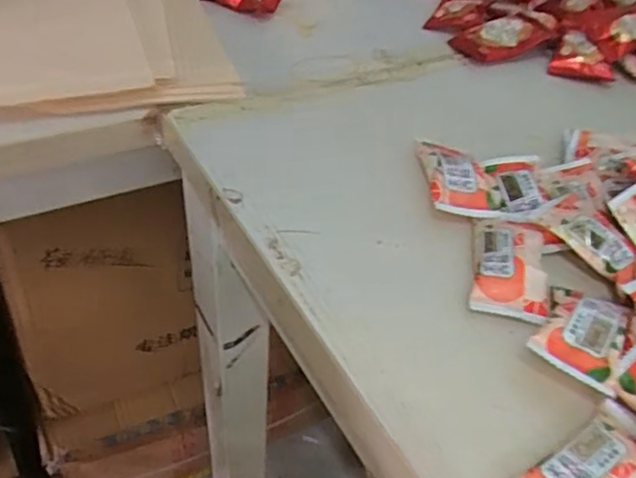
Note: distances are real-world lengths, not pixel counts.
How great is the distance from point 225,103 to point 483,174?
0.180 meters

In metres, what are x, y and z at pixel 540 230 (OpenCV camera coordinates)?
(0.124, -0.005, 0.334)

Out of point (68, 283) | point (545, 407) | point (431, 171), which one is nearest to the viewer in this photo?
point (545, 407)

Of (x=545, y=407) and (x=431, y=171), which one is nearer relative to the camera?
(x=545, y=407)

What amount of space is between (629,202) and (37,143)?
355 millimetres

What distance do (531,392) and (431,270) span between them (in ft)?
0.267

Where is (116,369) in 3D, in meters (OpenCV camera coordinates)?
(-0.235, 0.151, 0.695)

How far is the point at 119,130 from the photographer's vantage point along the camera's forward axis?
1.320 ft

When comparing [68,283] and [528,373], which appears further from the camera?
[68,283]

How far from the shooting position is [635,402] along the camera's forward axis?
26.0cm

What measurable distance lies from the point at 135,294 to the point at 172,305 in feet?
0.179

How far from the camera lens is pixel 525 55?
519 millimetres

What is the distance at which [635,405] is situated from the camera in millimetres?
259

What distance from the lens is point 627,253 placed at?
31.4 centimetres

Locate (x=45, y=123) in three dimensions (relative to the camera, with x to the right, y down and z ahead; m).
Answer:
(-0.173, -0.074, 0.380)

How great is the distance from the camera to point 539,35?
1.712 feet

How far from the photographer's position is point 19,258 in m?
0.543

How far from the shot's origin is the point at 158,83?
0.395 metres

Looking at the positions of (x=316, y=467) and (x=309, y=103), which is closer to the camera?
(x=309, y=103)

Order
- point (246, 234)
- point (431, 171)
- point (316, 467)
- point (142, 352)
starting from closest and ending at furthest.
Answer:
point (246, 234) → point (431, 171) → point (142, 352) → point (316, 467)

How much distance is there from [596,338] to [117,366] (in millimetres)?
564

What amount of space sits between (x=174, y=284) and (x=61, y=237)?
0.502 ft

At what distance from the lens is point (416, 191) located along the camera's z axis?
1.194ft
